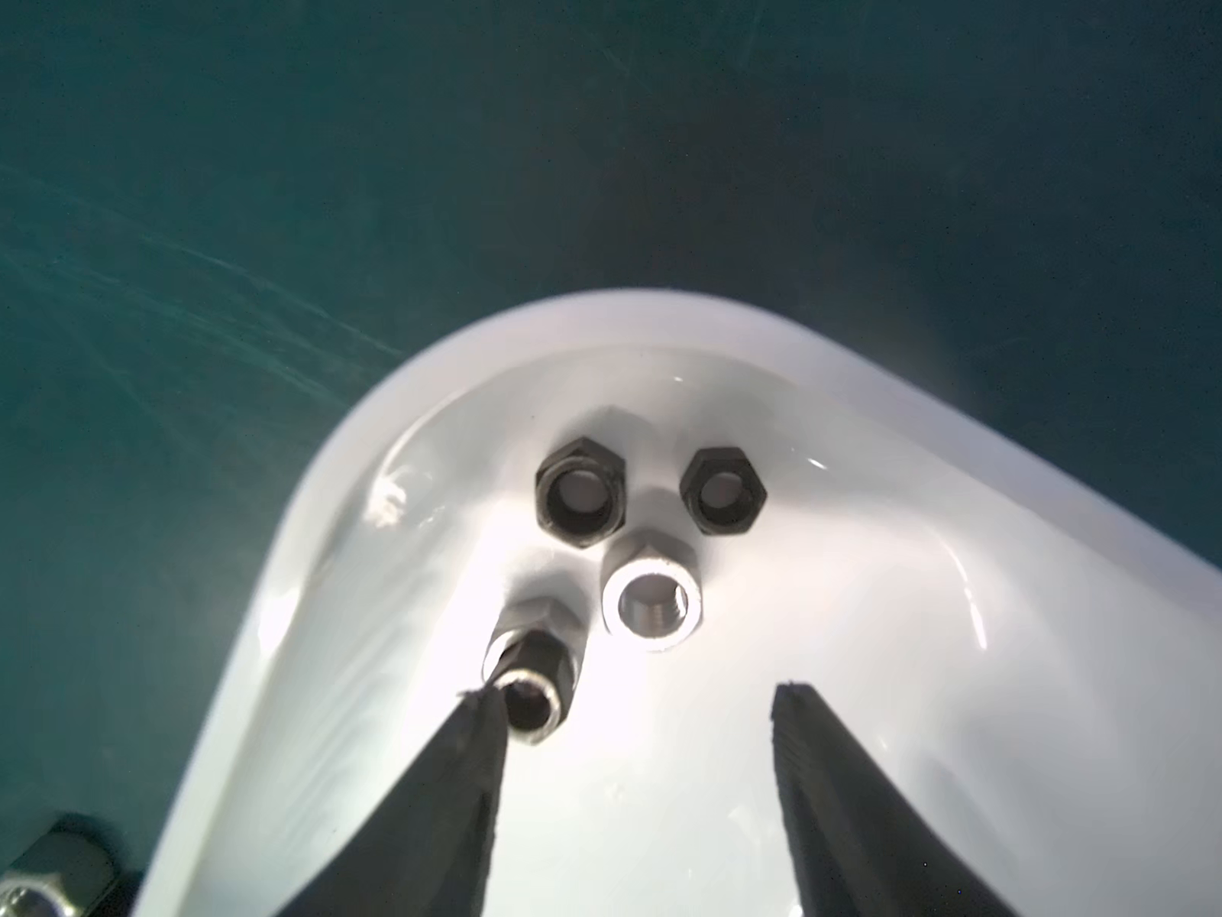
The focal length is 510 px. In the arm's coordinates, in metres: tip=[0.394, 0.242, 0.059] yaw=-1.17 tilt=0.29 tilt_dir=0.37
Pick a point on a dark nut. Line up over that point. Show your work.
Dark nut: pixel (531, 689)
Spot straight below the gripper: (644, 659)
Gap right in the picture ≈ -0.025 m
Gap up in the picture ≈ -0.001 m
Picture right, in the arm's axes = (cos(yaw), sin(yaw)) = (cos(-1.17), sin(-1.17)) = (0.390, -0.921)
Picture up, in the arm's axes = (-sin(yaw), cos(yaw)) = (0.921, 0.390)
Move = gap right × picture right + gap up × picture up = -0.025 × (0.390, -0.921) + (-0.001) × (0.921, 0.390) = (-0.011, 0.023) m
New position = tip + move = (0.394, 0.242) + (-0.011, 0.023) = (0.383, 0.265) m
Distance to move = √((-0.011)² + 0.023²) = 0.025 m
Lined up to begin with (within 0.02 m)? 0.025 ≥ 0.02, so no
